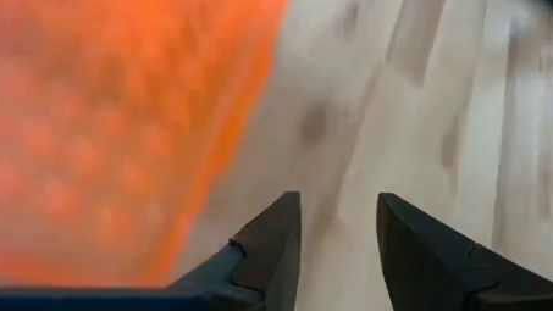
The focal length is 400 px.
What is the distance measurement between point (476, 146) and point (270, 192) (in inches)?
7.50

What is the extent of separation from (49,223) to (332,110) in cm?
17.6

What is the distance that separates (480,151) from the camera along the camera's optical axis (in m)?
0.31

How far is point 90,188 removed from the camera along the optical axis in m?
0.20

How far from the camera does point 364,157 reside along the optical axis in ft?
0.87

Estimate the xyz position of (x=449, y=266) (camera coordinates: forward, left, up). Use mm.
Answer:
(64, -29, -19)

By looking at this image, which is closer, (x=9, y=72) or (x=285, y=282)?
(x=285, y=282)

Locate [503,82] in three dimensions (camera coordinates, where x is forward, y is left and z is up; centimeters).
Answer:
(37.2, -22.6, 7.3)

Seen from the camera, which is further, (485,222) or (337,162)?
(485,222)

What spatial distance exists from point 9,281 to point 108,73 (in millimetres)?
110

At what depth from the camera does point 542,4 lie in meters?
0.49

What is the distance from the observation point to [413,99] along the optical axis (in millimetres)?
309

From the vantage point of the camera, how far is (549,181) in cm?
32.8

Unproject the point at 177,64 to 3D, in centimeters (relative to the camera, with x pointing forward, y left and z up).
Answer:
(24.0, 5.8, 5.5)

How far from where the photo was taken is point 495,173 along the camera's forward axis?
0.31 m

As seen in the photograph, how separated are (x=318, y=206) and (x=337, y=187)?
0.066ft

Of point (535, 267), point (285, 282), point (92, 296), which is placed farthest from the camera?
point (535, 267)

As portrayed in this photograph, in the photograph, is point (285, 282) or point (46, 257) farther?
point (46, 257)

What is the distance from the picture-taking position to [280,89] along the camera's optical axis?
26.4 cm

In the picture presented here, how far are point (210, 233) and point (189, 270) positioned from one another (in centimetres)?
2.1

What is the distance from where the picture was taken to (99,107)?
0.699ft

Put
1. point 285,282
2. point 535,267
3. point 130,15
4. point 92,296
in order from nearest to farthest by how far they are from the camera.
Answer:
point 92,296 → point 285,282 → point 130,15 → point 535,267

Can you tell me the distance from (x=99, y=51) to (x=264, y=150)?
0.351 feet
